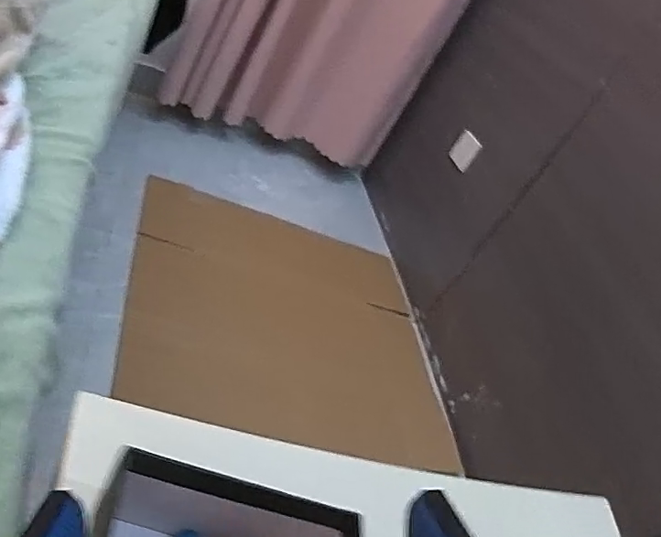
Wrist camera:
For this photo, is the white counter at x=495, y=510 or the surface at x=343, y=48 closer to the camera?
white counter at x=495, y=510

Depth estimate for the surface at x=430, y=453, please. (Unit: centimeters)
105.1

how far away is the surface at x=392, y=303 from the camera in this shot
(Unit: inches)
54.8

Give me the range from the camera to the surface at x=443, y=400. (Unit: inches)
47.2

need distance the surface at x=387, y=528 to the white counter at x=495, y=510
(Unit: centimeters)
10.2

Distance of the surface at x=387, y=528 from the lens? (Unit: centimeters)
30.0

